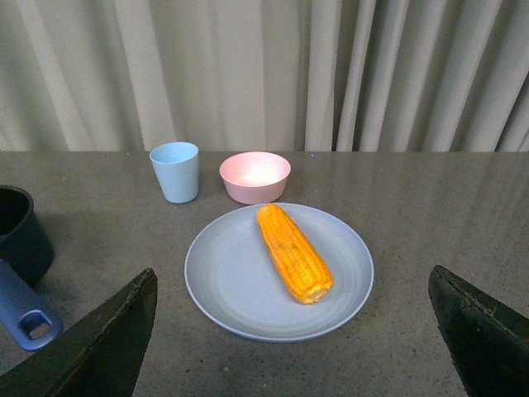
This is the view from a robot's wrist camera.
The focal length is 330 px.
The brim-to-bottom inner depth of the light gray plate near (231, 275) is 2.4 cm.
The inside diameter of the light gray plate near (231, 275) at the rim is 21.4 cm.
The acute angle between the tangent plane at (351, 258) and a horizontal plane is 30 degrees.
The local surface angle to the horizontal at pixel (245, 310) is 1 degree.
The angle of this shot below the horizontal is 33 degrees.
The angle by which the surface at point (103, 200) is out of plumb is 90 degrees.
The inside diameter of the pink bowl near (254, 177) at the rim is 11.3 cm.
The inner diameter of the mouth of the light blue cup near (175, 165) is 7.1 cm.
